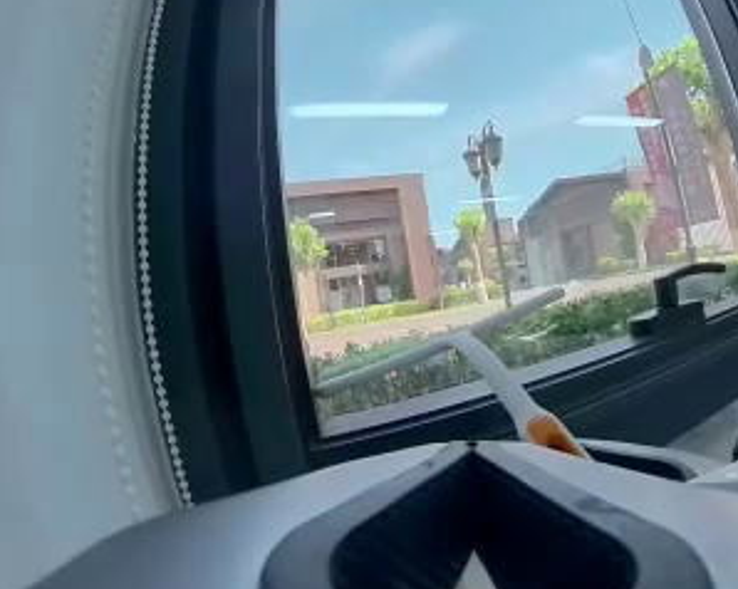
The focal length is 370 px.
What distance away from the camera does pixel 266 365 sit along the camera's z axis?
0.23 m

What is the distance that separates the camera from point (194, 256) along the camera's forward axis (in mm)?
220

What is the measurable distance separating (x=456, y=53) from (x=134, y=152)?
34.8cm

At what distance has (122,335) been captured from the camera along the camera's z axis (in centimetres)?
17.7

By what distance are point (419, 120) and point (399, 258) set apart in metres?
0.15

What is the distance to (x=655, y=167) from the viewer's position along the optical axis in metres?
0.40

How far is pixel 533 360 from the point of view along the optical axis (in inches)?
13.45

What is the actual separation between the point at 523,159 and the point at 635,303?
22.3 centimetres

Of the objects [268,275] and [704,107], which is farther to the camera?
[704,107]

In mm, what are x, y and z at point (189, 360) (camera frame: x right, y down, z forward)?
(-98, 36, 204)

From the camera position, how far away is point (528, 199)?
0.38 metres

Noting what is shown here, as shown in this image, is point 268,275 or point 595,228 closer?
point 268,275

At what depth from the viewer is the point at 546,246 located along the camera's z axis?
14.67 inches

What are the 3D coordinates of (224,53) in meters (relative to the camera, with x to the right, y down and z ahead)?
(-0.111, -0.167, 0.239)

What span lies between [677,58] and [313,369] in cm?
73.7

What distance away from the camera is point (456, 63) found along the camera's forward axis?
369 mm

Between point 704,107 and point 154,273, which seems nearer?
point 154,273
